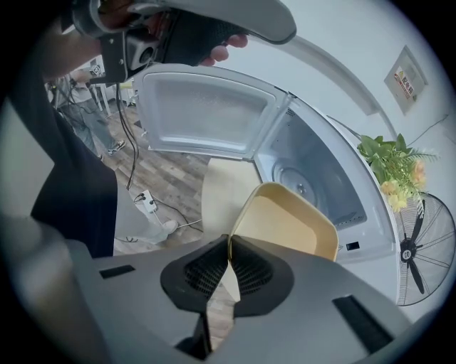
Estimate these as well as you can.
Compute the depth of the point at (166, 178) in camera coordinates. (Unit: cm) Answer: 103.8 centimetres
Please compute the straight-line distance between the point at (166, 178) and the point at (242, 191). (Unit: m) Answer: 1.001 metres
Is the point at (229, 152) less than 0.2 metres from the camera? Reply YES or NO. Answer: NO
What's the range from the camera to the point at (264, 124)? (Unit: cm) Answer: 26.8 centimetres
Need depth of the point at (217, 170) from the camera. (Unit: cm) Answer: 34.0 centimetres
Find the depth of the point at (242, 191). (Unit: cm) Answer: 32.8 centimetres
